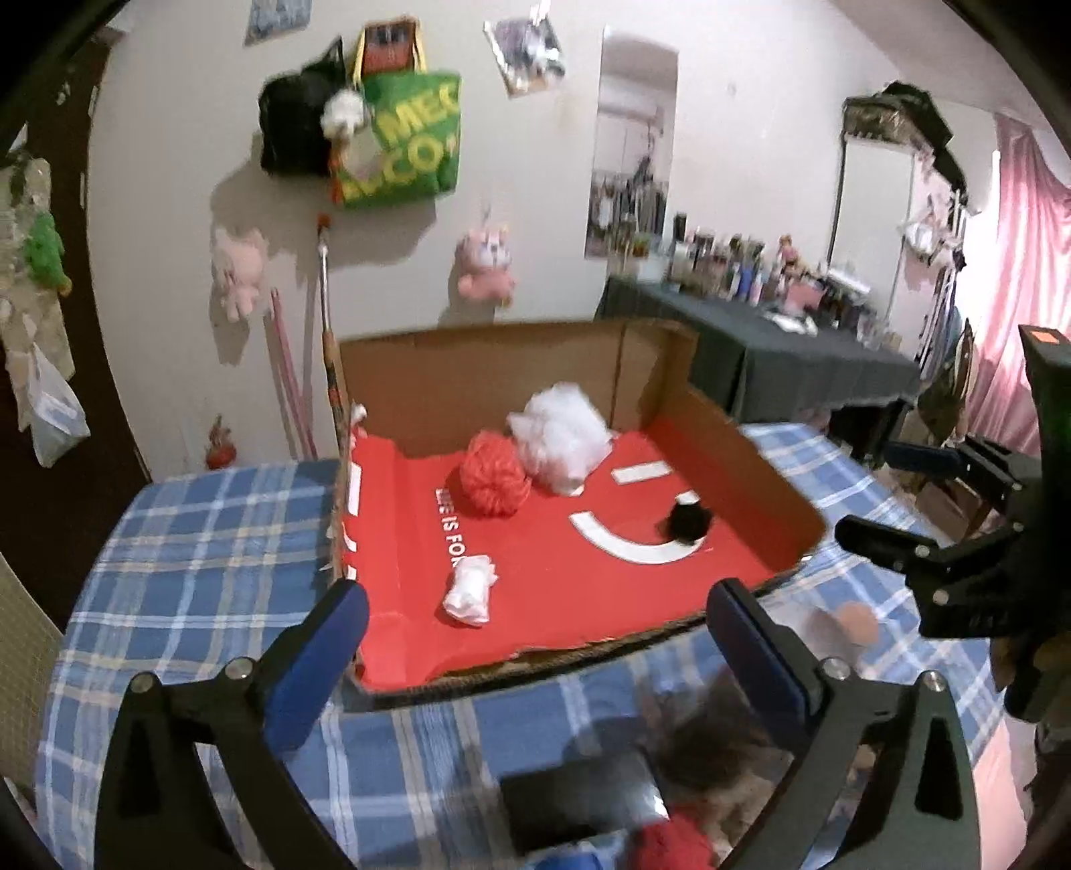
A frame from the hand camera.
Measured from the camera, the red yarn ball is 0.342 m away.
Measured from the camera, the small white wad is 0.270 m away.
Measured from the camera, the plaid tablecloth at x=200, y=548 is 0.289 m away.
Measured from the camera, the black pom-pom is 0.338 m away.
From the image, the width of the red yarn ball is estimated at 0.057 m.
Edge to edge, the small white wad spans 0.029 m.
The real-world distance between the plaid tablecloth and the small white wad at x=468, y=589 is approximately 0.275 m.
